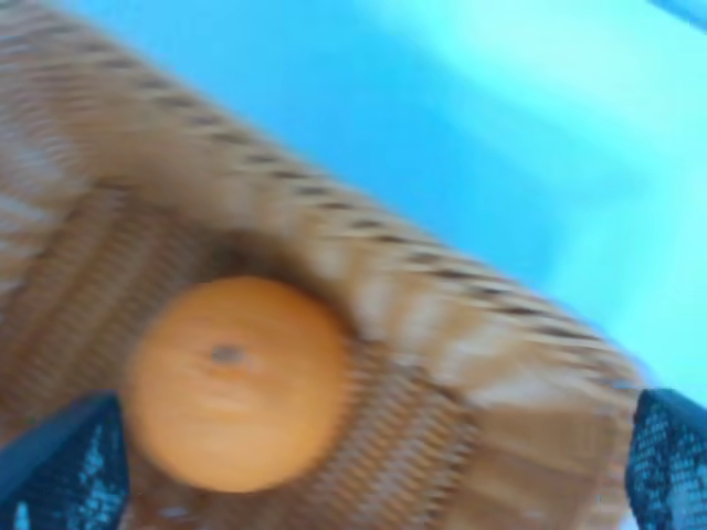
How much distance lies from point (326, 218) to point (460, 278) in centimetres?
5.4

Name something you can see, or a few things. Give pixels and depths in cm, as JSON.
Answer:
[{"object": "basket floor", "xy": [403, 433], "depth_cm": 31.5}, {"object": "orange", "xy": [234, 381], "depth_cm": 25.2}]

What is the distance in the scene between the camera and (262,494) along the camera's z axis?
0.314m

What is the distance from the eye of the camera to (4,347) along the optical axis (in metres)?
0.322

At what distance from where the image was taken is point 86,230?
325 millimetres

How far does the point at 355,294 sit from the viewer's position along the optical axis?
292mm

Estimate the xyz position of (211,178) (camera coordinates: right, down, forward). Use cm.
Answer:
(-5.9, -3.6, 27.4)

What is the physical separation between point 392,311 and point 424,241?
0.059 metres

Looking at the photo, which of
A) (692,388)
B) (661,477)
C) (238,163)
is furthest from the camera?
(692,388)

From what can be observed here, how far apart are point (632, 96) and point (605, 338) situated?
14.9 centimetres

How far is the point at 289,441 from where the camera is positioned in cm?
25.9

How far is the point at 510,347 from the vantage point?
0.257 m

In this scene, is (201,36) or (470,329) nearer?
(470,329)

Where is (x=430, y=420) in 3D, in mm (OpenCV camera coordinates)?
(35, 72, 315)

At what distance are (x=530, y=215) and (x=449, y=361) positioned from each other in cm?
8.3

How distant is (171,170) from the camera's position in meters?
0.288

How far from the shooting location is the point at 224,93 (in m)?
0.329
